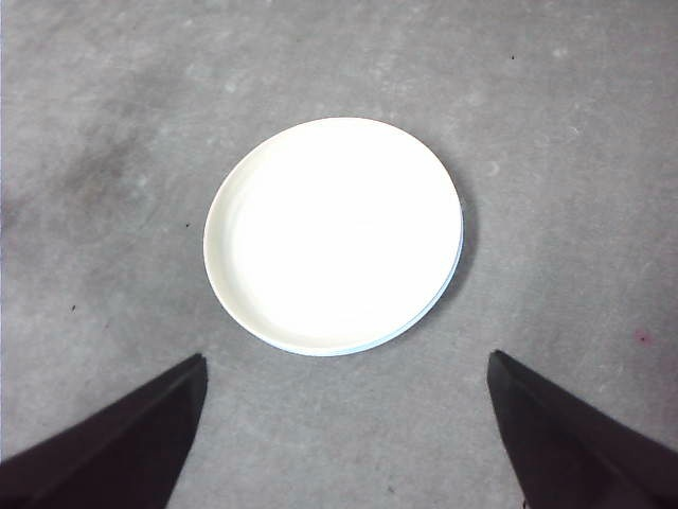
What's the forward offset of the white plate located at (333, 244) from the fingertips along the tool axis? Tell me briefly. Close to 27.0 centimetres.
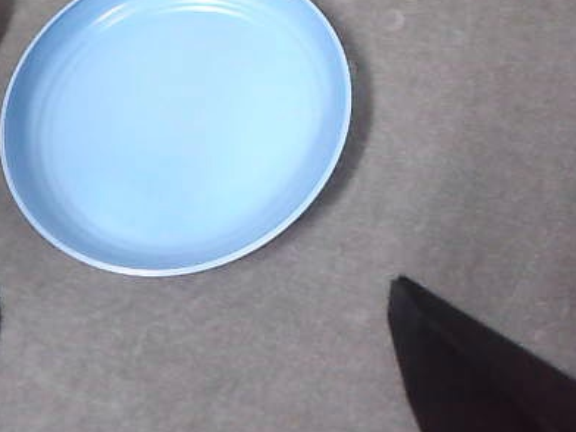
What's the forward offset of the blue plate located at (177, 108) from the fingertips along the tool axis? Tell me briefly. Close to 26.7 centimetres.
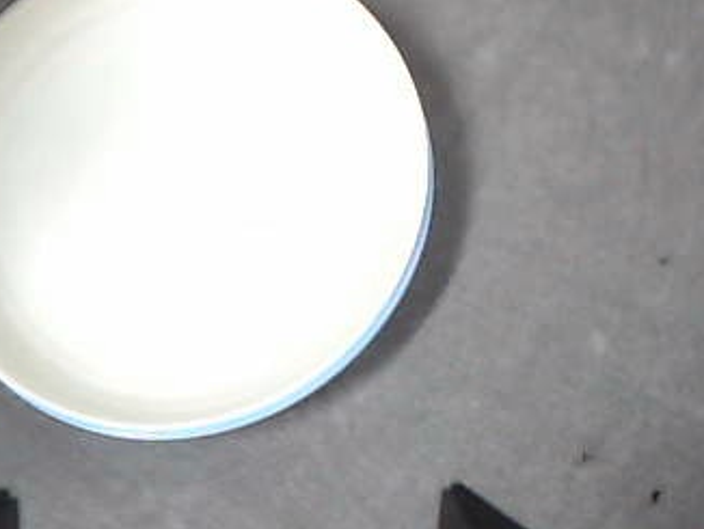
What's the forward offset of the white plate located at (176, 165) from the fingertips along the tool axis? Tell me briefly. Close to 29.6 centimetres.
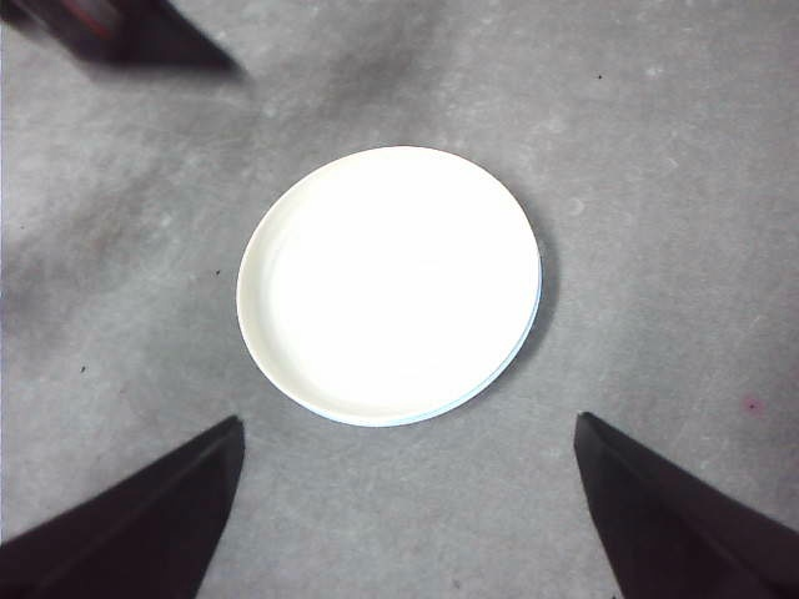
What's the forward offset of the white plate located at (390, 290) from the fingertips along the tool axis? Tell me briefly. Close to 27.1 centimetres.
